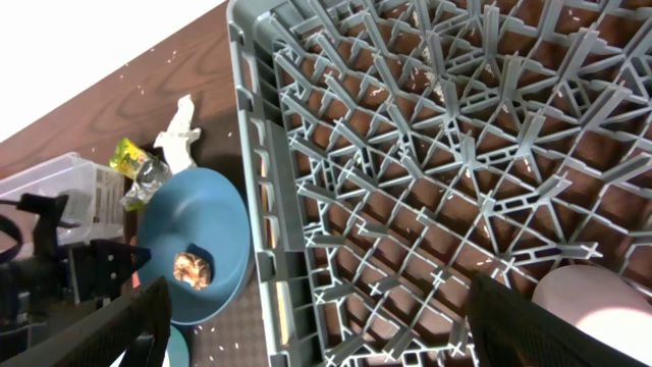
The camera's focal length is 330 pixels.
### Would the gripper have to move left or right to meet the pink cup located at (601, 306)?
Compared with the jaws, the pink cup located at (601, 306) is off to the right.

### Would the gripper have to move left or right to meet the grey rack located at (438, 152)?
Compared with the jaws, the grey rack located at (438, 152) is off to the right.

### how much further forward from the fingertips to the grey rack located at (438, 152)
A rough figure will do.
Looking down the gripper's axis, the fingertips are behind the grey rack located at (438, 152) by 270 mm.

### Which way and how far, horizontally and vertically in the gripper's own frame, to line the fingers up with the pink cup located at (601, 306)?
The sideways and vertical offset from the gripper's axis to the pink cup located at (601, 306) is 176 mm right and 87 mm down.

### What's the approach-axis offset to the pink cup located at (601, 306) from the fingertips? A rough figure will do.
The pink cup located at (601, 306) lies ahead of the gripper tips, along the gripper axis, by 86 mm.

